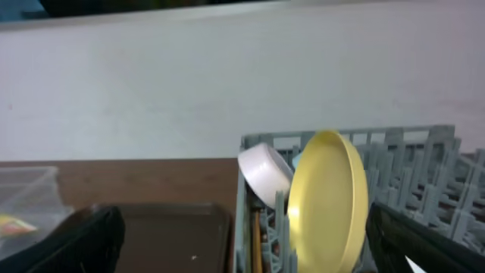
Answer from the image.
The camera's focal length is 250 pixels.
(1) Along the approach axis only, how far from the fingertips to the pale yellow plate at 327,202?
Solution: Close to 0.177 meters.
(2) left/right distance from the fingertips to the pale yellow plate at 327,202
Solution: Looks like 0.110 meters to the right.
